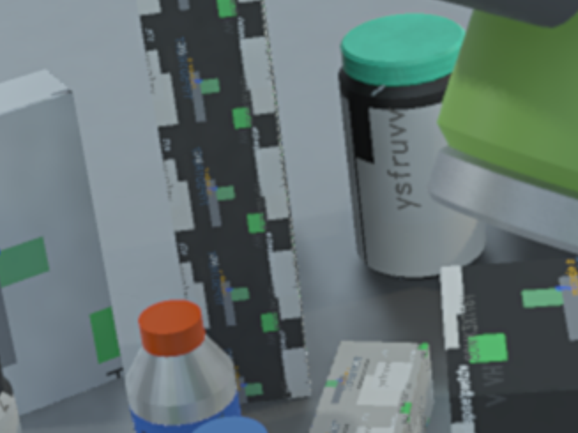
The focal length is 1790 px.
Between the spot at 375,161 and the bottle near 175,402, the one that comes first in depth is the bottle near 175,402.
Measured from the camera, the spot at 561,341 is 0.671 m away.
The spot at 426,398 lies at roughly 0.916 m from the camera.
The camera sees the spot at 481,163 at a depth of 0.464 m.
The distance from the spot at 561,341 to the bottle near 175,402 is 0.224 m.
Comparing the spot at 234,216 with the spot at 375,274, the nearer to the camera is the spot at 234,216.
